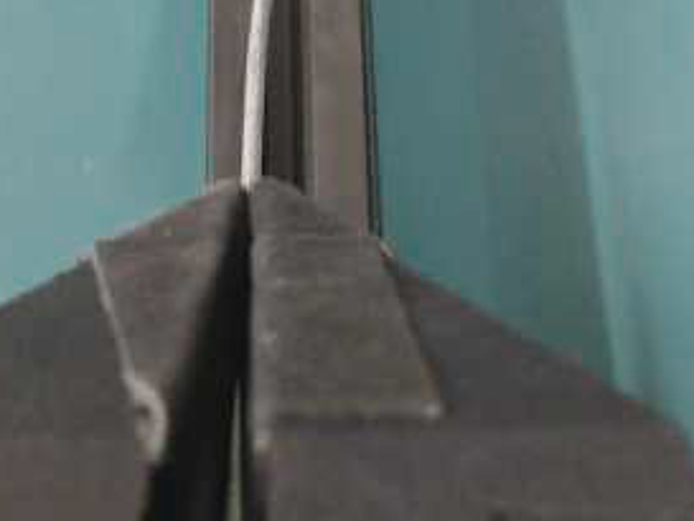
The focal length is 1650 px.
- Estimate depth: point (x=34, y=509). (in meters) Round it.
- Approximately 0.08 meters.
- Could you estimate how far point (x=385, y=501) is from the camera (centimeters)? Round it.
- 8 centimeters.
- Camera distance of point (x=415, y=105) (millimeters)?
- The depth is 242 millimeters.
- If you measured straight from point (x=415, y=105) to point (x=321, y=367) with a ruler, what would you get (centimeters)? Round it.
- That's roughly 15 centimeters.
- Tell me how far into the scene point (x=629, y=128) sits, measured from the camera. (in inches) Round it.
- 9 inches, roughly.
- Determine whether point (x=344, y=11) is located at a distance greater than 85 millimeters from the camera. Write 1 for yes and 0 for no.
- 1
